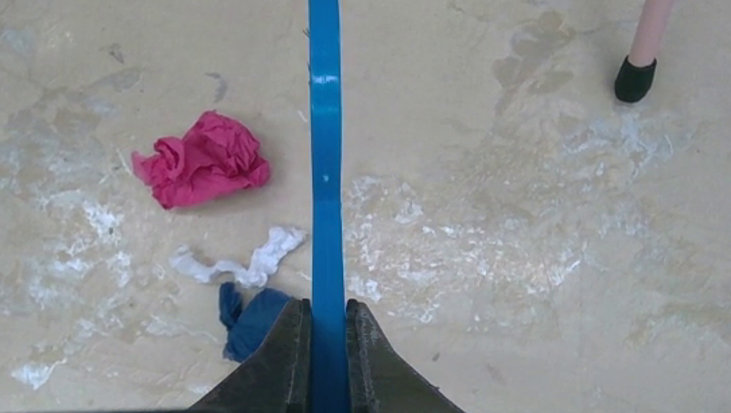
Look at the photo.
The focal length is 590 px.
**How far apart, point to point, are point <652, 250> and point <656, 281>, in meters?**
0.018 m

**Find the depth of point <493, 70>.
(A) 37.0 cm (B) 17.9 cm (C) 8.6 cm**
(A) 37.0 cm

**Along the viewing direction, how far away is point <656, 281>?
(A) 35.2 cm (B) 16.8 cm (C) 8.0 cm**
(A) 35.2 cm

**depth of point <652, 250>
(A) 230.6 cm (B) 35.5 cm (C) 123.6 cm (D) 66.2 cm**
(B) 35.5 cm

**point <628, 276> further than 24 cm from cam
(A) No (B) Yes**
(B) Yes

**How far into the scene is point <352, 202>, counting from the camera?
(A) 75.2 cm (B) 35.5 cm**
(B) 35.5 cm

